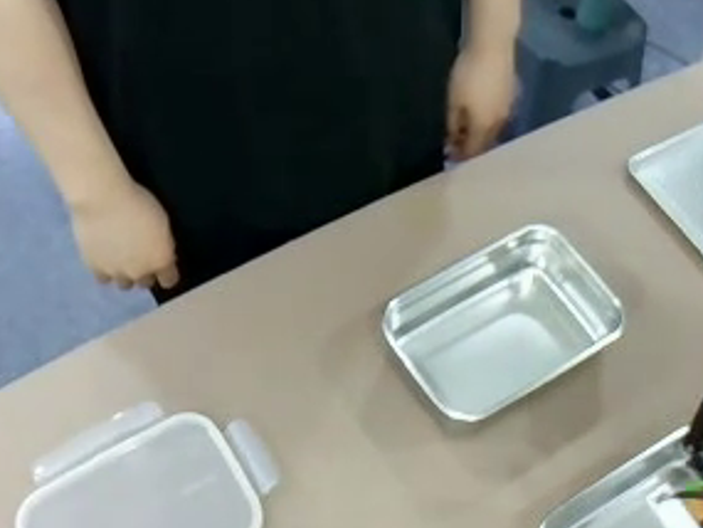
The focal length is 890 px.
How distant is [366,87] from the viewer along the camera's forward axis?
2.542ft

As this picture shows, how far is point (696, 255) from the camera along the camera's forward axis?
2.698 feet

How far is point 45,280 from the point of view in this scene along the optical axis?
1862mm

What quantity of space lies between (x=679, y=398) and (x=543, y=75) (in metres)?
1.033

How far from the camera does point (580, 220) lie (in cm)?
84.1

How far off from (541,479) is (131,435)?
0.339 m

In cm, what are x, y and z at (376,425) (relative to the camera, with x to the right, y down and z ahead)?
(2.0, 13.2, 72.6)

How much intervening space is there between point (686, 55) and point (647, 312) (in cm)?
168.1

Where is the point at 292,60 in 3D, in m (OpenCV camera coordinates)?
(-0.049, -0.168, 0.724)

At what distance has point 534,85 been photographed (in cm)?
168.3

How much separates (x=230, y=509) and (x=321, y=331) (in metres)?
0.176

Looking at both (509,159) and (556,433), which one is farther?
(509,159)

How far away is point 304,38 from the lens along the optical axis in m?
0.711

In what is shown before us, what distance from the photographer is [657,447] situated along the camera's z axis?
25.79 inches

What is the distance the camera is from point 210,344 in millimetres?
769

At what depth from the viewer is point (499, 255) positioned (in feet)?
2.525

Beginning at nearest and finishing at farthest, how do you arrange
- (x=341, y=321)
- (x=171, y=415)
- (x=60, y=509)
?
(x=60, y=509) < (x=171, y=415) < (x=341, y=321)

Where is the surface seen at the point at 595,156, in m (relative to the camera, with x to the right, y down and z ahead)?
(0.246, -0.114, 0.887)

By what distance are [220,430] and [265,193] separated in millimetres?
229

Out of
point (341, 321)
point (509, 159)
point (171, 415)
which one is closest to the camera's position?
point (171, 415)

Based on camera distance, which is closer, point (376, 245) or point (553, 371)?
point (553, 371)

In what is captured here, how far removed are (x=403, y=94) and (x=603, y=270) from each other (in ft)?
0.803

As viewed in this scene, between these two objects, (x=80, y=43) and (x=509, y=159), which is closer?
(x=80, y=43)
